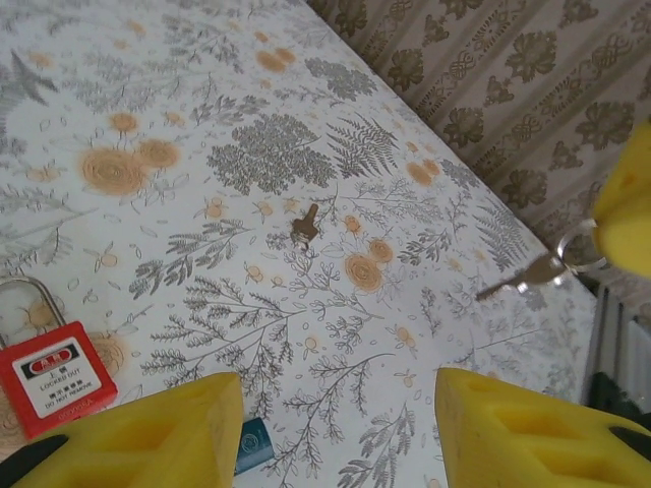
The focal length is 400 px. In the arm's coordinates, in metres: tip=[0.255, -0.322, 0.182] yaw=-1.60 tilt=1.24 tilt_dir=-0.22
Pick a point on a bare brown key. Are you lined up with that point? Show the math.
Bare brown key: at (303, 224)
Spot straight below the gripper: below the picture
Offset right in the picture: about 0.056 m
Offset up in the picture: about 0.217 m
Picture right, in the arm's axes = (cos(yaw), sin(yaw)) = (cos(-1.60), sin(-1.60)) = (-0.029, -1.000)
Picture up, in the arm's axes = (-sin(yaw), cos(yaw)) = (1.000, -0.029)
Move = offset right * picture right + offset up * picture up = 0.056 * (-0.029, -1.000) + 0.217 * (1.000, -0.029) = (0.215, -0.062) m
Goal = tip + move = (0.255, -0.322) + (0.215, -0.062) = (0.470, -0.384) m
Distance to move = sqrt(0.215^2 + (-0.062)^2) = 0.224 m
Lined up (within 0.02 m)? 0.224 >= 0.02, so no
